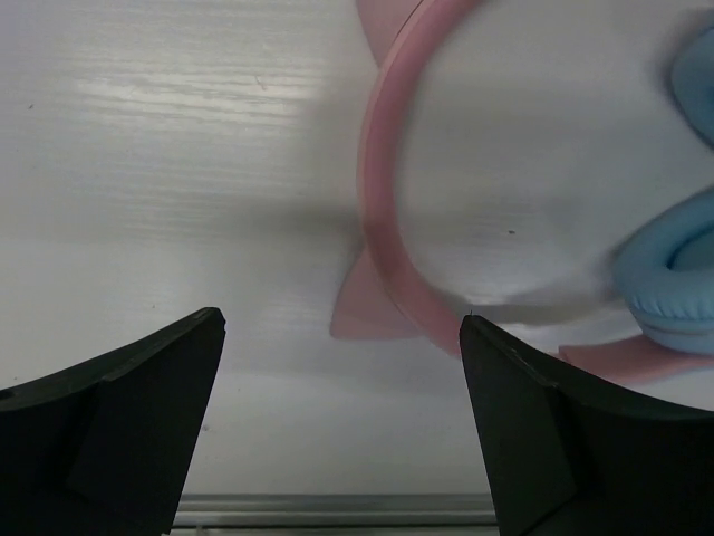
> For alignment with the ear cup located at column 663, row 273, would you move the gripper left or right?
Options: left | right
right
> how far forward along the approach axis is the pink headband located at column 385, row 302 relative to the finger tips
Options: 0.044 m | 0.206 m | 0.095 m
0.044 m
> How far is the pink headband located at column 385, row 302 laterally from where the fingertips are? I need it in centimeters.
Right: 2.0 cm.
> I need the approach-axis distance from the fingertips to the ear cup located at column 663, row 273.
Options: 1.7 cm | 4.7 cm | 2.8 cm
2.8 cm
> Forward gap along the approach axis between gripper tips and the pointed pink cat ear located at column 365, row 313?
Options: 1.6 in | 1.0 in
1.6 in
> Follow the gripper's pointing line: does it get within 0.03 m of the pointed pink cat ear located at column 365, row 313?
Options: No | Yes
No
